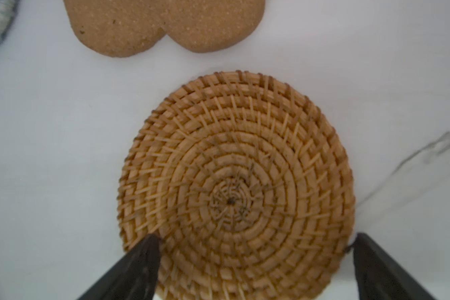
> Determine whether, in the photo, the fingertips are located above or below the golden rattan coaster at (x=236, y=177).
below
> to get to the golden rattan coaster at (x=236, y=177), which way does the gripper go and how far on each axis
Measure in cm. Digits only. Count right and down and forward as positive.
-0.9, -2.3, 1.6
